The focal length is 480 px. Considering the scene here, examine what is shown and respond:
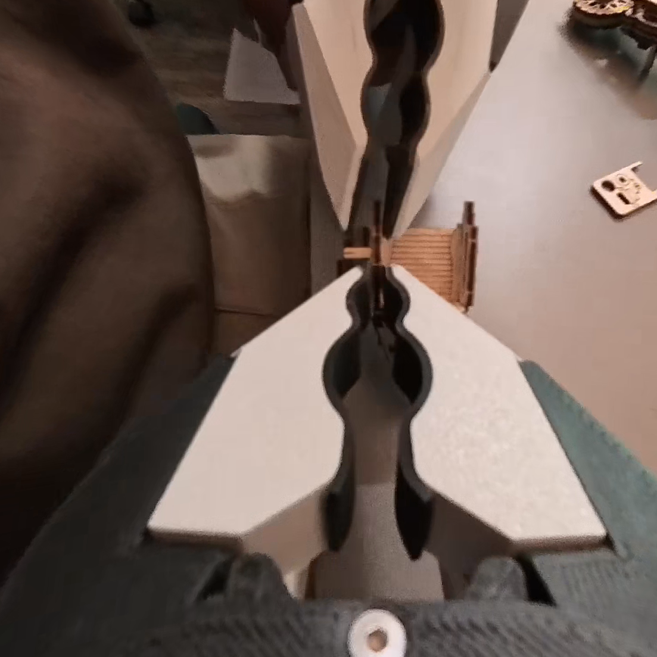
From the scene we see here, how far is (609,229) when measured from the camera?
0.209 metres

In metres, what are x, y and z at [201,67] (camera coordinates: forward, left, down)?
(1.288, 0.321, -0.698)

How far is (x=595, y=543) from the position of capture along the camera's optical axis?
0.061 m

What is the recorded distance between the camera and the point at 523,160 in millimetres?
228

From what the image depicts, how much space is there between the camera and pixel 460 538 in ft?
0.225

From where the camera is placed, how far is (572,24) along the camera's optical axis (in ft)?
0.871

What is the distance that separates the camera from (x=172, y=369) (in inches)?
8.86

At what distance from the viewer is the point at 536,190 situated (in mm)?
220

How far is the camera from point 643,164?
22.3 cm

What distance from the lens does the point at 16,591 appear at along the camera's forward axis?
0.210 ft
